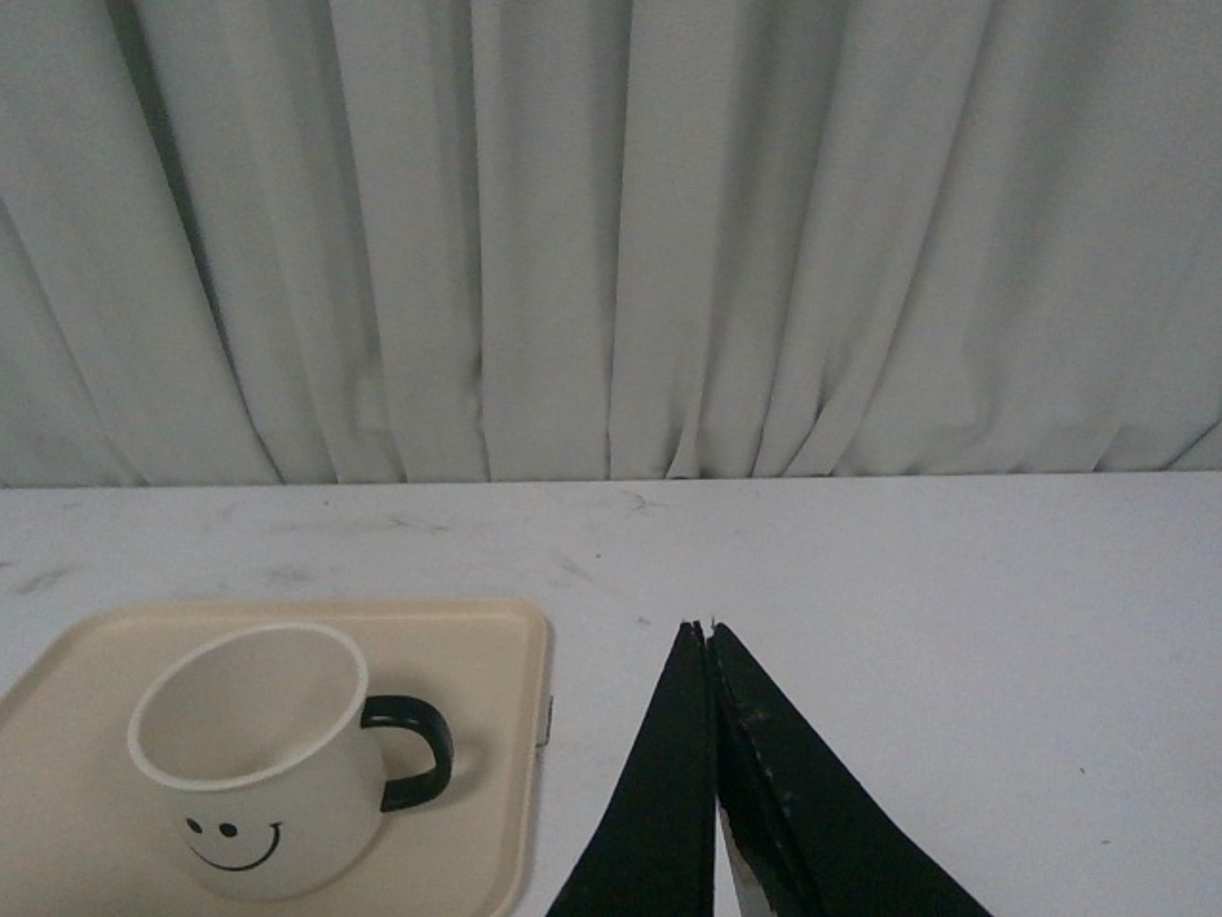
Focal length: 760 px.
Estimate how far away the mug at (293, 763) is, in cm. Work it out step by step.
True size ≈ 11.7 cm
Edges: (201, 647), (362, 851)
Apparent size = √((362 − 201)² + (851 − 647)²) = 260 px
Depth = focal length × true size ÷ apparent size = 760 × 11.7 ÷ 260 = 34.2 cm
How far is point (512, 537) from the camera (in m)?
0.58
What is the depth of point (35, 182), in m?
0.48
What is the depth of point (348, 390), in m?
0.57
